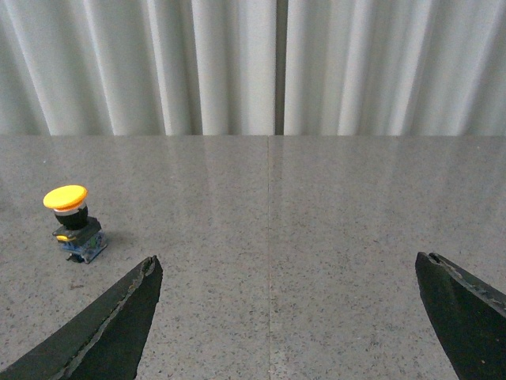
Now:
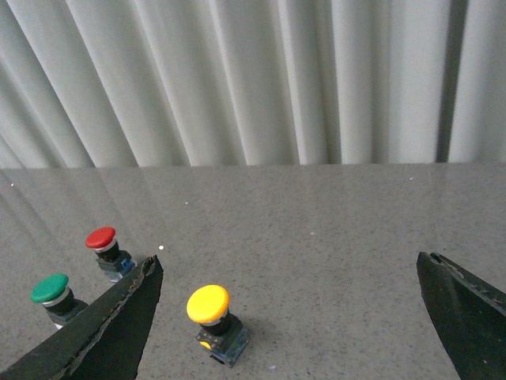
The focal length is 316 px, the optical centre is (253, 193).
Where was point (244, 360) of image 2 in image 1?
[102, 257]
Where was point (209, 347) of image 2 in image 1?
[66, 239]
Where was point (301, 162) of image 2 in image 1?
[167, 133]
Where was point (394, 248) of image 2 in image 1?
[236, 181]
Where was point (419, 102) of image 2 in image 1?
[260, 86]
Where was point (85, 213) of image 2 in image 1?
out of view
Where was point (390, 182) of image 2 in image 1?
[238, 145]
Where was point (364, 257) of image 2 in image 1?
[213, 188]
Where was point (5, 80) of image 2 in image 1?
out of view
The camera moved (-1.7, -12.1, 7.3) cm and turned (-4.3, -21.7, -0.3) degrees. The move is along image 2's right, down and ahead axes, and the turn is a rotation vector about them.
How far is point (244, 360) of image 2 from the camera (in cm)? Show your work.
In image 1: (102, 257)
Lens distortion: small
Corrected for the turn = (102, 257) rotated by (4.3, 21.7, 0.3) degrees = (232, 227)
Disparity in y = 227 − 360 = -133 px
Pixels from centre = 227 − 193 = 34 px
Depth = (focal length × move down − pixels from centre × move ahead) ÷ disparity = (316 × (-12.1) − 34 × 7.3) ÷ (-133) = (-3823.6 − 248.2) ÷ (-133) = -4071.8 ÷ (-133) = 30.6 cm
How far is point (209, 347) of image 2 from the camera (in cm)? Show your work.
In image 1: (66, 239)
Lens distortion: small
Corrected for the turn = (66, 239) rotated by (4.3, 21.7, 0.3) degrees = (204, 210)
Disparity in y = 210 − 347 = -137 px
Pixels from centre = 210 − 193 = 17 px
Depth = (focal length × move down − pixels from centre × move ahead) ÷ disparity = (316 × (-12.1) − 17 × 7.3) ÷ (-137) = (-3823.6 − 124.1) ÷ (-137) = -3947.7 ÷ (-137) = 28.8 cm
